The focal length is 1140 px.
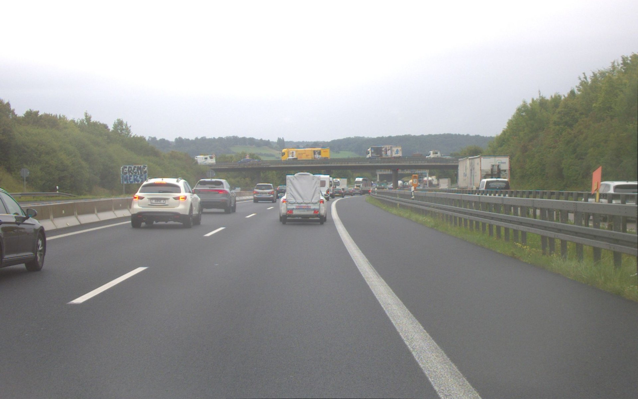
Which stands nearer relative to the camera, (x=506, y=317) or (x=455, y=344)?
(x=455, y=344)

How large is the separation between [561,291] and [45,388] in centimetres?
972

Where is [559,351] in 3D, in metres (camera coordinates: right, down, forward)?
(2.21, 1.42, 10.41)

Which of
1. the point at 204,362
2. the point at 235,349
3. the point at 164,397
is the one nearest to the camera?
the point at 164,397

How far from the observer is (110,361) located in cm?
983

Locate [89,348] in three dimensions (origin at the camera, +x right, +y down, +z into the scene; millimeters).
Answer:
(-2077, 1388, 10404)

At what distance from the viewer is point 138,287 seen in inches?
651

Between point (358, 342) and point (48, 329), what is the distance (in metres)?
3.27

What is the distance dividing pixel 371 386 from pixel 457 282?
9.31 m

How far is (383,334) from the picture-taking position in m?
11.5

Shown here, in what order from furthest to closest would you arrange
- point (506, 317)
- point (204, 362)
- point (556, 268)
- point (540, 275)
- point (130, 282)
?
point (556, 268) > point (540, 275) > point (130, 282) > point (506, 317) > point (204, 362)

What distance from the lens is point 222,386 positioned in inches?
339

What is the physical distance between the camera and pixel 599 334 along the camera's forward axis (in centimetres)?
1167

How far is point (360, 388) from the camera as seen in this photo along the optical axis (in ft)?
27.5

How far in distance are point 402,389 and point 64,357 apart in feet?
10.5

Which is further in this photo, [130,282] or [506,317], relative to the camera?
[130,282]

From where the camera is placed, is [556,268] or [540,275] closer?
[540,275]

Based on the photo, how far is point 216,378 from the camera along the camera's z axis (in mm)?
8885

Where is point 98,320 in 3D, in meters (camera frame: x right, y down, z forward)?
(-2.42, 1.37, 12.64)

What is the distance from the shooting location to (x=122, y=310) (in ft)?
44.1

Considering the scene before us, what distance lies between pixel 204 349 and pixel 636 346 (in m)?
4.06

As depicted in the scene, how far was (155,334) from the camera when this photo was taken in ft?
37.4

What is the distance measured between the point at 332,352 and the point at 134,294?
5.73m
